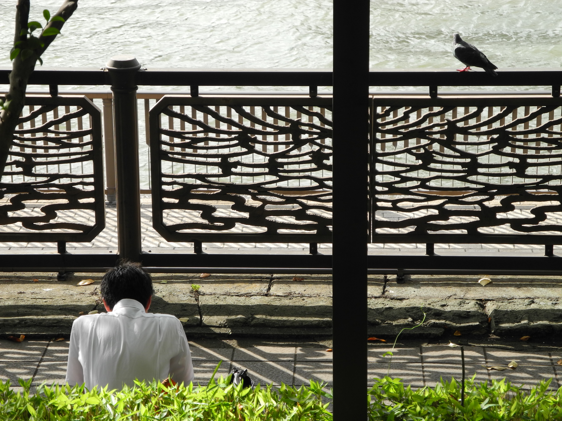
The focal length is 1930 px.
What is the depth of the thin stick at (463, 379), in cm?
721.9
